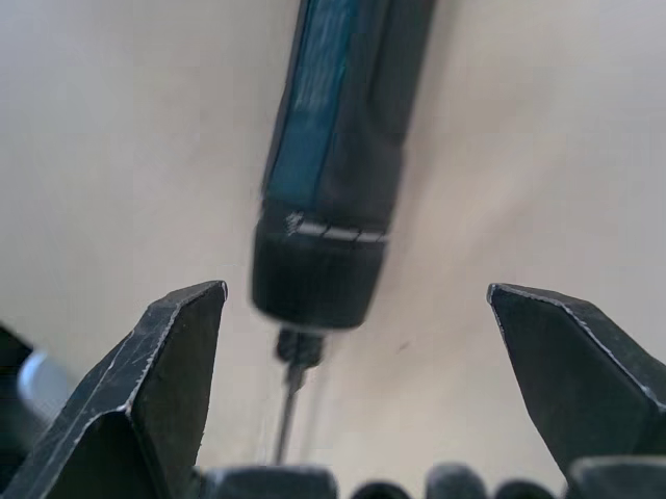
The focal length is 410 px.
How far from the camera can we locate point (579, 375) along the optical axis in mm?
71

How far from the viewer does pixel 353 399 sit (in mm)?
145

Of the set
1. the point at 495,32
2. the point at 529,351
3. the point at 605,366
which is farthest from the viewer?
the point at 495,32

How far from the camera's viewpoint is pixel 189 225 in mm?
140

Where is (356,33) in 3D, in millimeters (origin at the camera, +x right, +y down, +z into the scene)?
(5, -51, 98)

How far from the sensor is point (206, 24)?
0.13 metres

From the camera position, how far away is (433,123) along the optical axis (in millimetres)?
128

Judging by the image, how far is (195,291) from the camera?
97mm

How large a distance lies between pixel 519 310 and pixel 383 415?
0.245 feet

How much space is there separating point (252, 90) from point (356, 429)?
0.403ft

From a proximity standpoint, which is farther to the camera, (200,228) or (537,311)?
(200,228)

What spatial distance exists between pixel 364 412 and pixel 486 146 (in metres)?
0.10

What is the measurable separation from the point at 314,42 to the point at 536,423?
0.10 m

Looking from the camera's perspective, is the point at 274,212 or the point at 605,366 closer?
the point at 605,366

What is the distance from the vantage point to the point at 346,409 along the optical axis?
14.6 cm

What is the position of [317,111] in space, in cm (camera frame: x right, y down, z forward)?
(-0.4, -3.3, 10.1)

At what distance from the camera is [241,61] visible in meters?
0.13

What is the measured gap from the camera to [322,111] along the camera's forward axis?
0.10 m

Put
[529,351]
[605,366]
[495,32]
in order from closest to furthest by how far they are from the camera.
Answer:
1. [605,366]
2. [529,351]
3. [495,32]

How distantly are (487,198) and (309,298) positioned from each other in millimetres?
68

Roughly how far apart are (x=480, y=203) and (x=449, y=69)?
0.04 metres

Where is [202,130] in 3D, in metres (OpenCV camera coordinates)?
(-0.044, -0.039, 0.135)
